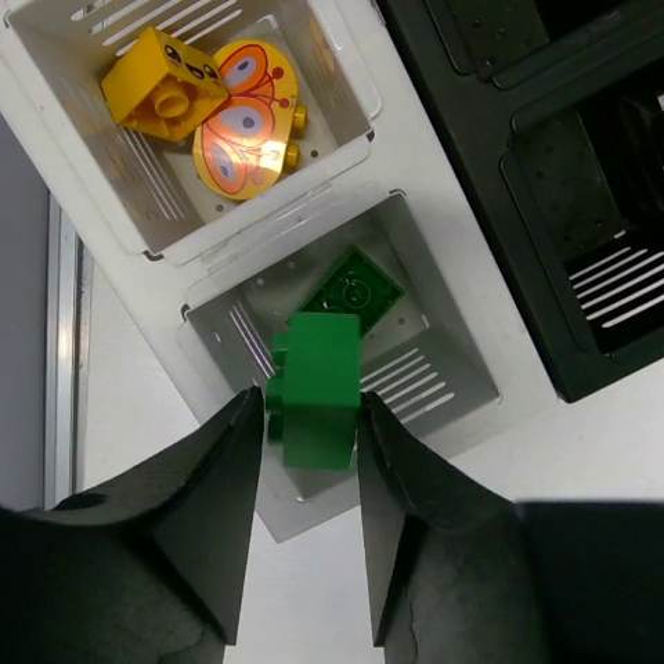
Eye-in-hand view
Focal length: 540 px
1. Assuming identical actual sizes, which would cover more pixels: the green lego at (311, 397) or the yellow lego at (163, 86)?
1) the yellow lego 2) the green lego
2
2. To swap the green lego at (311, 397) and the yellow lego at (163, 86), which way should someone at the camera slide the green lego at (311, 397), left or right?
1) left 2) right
1
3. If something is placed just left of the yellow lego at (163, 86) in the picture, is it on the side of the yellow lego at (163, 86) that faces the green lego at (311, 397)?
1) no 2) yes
1
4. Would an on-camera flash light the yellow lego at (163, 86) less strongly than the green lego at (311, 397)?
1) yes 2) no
1
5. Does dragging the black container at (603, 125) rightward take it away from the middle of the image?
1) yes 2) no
1
